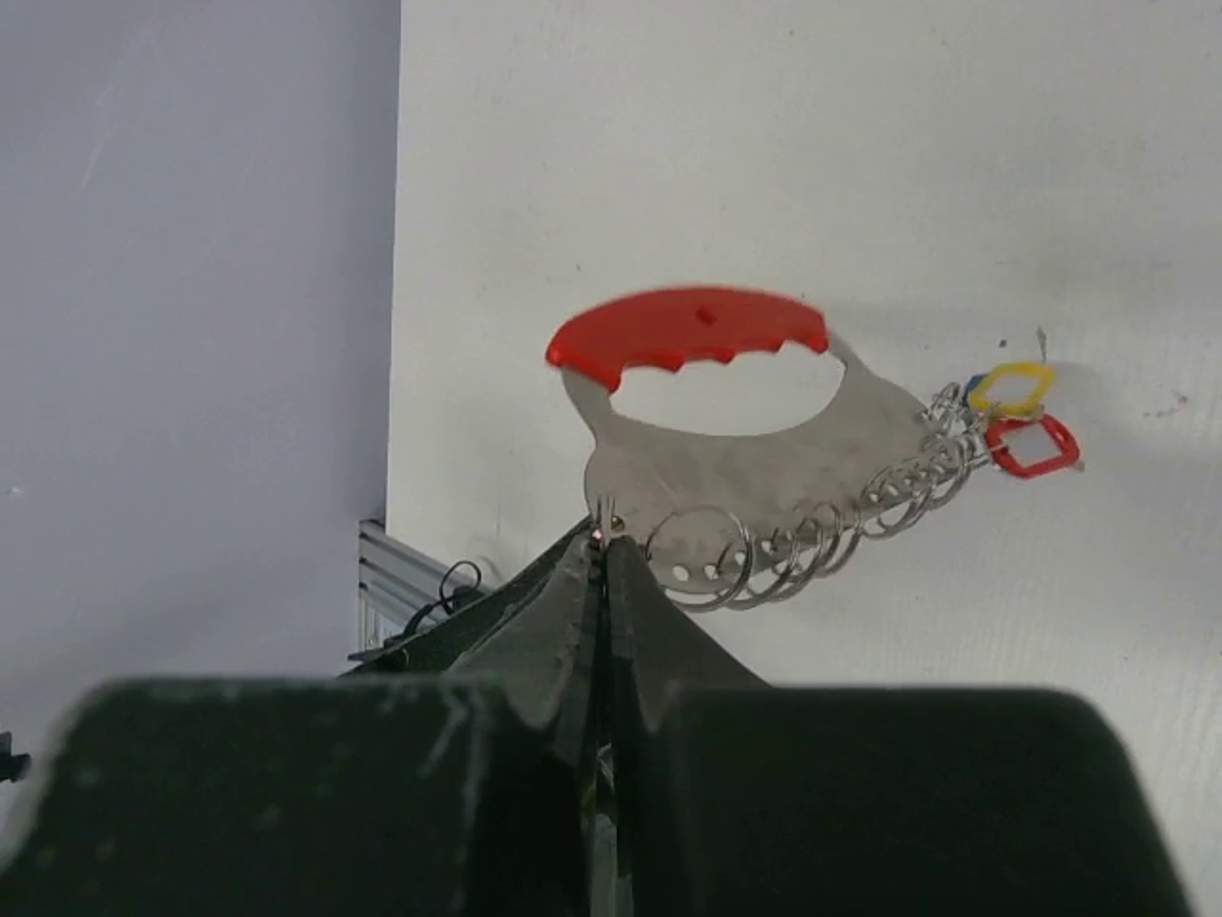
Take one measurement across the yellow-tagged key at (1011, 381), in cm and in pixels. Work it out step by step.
Real size ≈ 2.3 cm
Edge pixels: (1011, 363), (1011, 415)
Apparent size = 415 − 363 = 52 px
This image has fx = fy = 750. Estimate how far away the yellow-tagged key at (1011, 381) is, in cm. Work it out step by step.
Depth = focal length × real size ÷ apparent size = 750 × 2.3 ÷ 52 = 33.2 cm
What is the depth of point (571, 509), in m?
0.566
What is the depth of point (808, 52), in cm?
40.0
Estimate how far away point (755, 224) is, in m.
0.432
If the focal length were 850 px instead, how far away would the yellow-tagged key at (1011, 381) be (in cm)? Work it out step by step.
Depth = focal length × real size ÷ apparent size = 850 × 2.3 ÷ 52 = 37.6 cm
